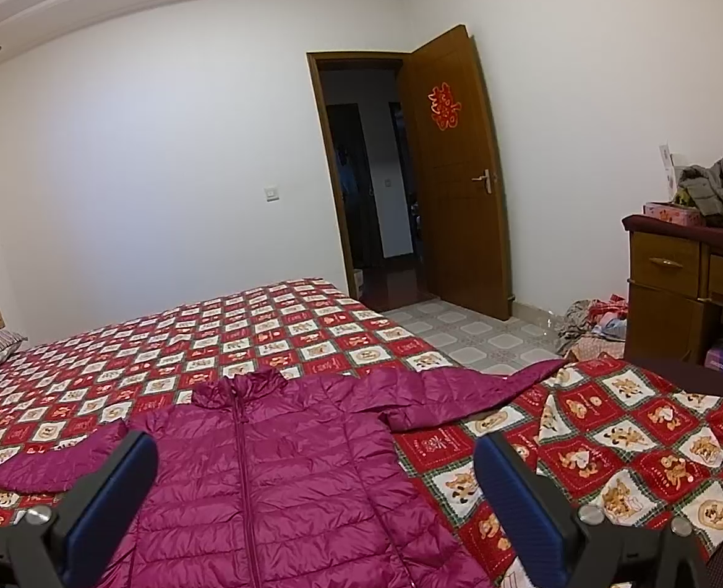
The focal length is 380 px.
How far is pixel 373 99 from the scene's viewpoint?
4.081 meters

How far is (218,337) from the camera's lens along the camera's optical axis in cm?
107.9

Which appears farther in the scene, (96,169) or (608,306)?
(96,169)

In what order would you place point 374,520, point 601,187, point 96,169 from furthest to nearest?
point 96,169 → point 601,187 → point 374,520

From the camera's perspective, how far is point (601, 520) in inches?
2.73

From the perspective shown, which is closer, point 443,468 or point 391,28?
point 443,468

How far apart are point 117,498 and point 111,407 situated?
2.602 feet

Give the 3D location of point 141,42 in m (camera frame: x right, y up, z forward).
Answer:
(-1.432, 1.801, 1.873)

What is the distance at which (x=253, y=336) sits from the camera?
40.58 inches

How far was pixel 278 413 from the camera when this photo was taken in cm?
59.5

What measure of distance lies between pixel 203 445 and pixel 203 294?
2032 millimetres

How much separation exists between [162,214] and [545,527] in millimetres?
2552

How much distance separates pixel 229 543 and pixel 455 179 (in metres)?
2.601

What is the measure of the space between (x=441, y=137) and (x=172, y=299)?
7.131 feet

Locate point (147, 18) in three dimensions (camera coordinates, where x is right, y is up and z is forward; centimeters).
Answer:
(-141.2, 202.2, 184.3)

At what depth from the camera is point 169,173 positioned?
215.5 centimetres

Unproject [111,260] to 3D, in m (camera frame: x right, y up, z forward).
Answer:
(-1.611, 0.246, 2.077)

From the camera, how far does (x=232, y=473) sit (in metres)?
0.443

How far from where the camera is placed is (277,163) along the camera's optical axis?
2.424 m

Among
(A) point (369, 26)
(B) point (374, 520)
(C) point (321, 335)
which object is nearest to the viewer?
(B) point (374, 520)

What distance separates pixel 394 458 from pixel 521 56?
217.7cm

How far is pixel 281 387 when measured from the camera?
2.237 ft

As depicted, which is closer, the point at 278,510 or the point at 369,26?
the point at 278,510
